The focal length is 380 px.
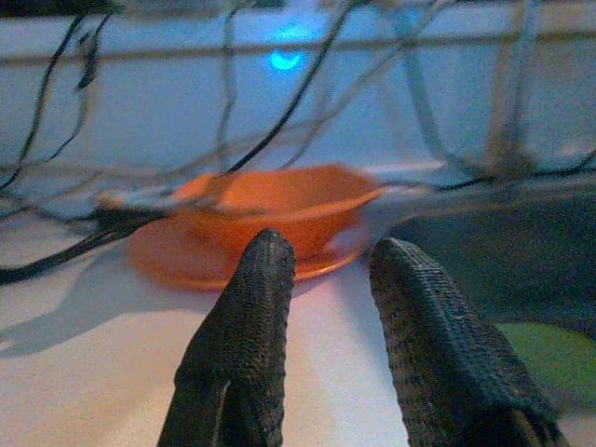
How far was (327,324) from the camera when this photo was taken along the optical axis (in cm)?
23.7

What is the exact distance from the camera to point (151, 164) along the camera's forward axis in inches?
19.05

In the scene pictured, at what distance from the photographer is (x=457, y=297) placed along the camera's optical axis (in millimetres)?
71

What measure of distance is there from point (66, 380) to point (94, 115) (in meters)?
0.356

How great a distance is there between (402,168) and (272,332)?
1.656ft

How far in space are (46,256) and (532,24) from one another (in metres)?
0.608

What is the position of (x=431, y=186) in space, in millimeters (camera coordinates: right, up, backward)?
(183, 51, -535)

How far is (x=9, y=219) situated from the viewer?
1.520ft

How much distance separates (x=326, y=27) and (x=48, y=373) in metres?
0.434

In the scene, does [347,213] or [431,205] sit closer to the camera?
[347,213]

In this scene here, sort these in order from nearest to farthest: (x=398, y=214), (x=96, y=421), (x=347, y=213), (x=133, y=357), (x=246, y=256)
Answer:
1. (x=246, y=256)
2. (x=96, y=421)
3. (x=133, y=357)
4. (x=347, y=213)
5. (x=398, y=214)

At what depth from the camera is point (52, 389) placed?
0.198 metres

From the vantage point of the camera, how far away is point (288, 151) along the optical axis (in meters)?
0.508

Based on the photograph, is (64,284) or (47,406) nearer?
(47,406)

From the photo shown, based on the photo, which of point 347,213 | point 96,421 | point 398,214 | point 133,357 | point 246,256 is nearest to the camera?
point 246,256

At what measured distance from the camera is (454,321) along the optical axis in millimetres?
65

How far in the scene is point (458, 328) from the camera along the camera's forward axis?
6.4 centimetres

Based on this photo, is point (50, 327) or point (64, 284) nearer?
point (50, 327)

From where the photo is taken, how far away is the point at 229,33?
442 mm

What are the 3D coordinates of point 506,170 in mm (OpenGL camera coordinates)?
(265, 68, -490)

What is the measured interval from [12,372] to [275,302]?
0.227m

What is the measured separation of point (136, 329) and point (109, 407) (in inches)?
2.65

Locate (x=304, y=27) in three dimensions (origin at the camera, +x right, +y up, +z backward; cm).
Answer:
(0.1, 23.3, -44.6)
